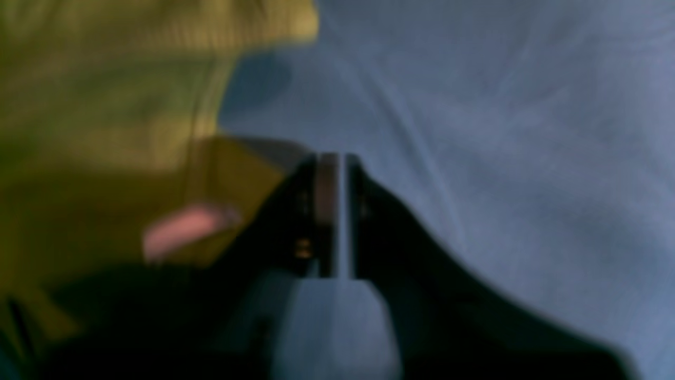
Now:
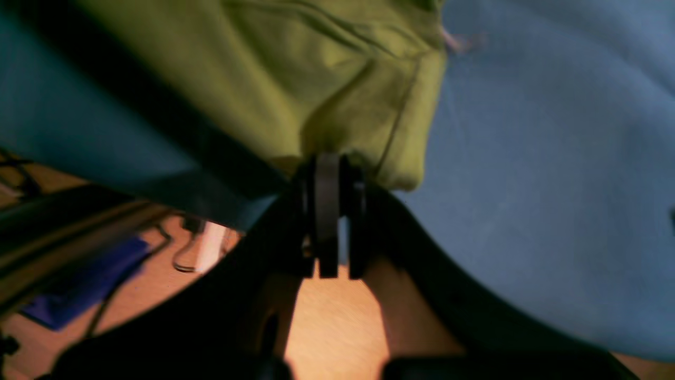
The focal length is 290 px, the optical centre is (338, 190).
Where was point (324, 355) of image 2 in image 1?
out of view
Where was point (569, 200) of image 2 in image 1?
out of view
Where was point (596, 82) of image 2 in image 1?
out of view
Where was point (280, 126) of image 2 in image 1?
out of view
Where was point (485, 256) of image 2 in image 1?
out of view
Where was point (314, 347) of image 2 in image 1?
out of view
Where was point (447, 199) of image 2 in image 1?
out of view
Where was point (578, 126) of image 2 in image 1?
out of view
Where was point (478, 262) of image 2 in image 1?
out of view
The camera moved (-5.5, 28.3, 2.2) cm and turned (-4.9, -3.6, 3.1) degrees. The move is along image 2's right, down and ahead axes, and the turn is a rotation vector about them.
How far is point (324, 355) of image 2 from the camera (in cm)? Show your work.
In image 1: out of view, so can't triangulate
Depth by eye ≈ 95.4 cm
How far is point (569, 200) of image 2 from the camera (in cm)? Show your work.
In image 1: out of view, so can't triangulate
Depth by eye ≈ 17.0 cm
